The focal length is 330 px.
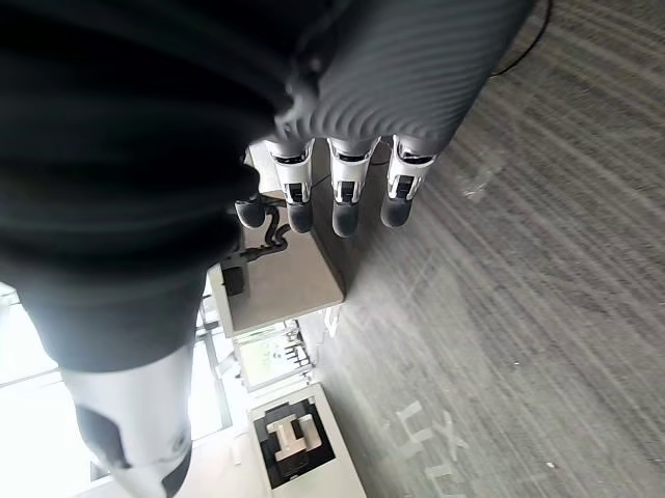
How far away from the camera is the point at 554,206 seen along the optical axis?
2.003 ft

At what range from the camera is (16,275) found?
5.8cm

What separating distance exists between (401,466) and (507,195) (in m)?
1.357

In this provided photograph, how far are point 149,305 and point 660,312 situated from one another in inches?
27.54

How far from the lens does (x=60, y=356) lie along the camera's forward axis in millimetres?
82

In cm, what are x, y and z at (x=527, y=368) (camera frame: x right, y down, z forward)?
(47.6, 23.6, 74.5)

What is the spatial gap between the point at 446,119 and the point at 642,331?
662mm

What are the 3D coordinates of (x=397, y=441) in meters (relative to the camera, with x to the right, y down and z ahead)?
(0.370, 0.812, 1.511)

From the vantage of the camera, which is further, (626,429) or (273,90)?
(626,429)

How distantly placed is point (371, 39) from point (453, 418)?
1.203 metres

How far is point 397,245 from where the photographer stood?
3.725 feet

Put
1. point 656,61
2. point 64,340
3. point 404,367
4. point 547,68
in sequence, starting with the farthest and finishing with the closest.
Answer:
point 404,367 > point 547,68 > point 656,61 > point 64,340

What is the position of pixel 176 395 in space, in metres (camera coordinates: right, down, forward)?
(-0.042, 0.039, 0.098)

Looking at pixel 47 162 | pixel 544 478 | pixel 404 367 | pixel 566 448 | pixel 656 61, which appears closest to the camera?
pixel 47 162

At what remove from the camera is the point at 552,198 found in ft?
2.005

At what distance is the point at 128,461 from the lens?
9.9 centimetres

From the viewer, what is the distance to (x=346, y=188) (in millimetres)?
159

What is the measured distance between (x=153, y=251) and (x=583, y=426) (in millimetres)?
870

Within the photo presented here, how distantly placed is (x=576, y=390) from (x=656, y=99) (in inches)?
20.46

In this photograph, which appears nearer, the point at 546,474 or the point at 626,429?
the point at 626,429

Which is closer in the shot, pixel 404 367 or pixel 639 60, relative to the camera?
pixel 639 60

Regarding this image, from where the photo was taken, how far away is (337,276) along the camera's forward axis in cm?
169.9

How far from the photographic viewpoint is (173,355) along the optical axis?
0.091 meters
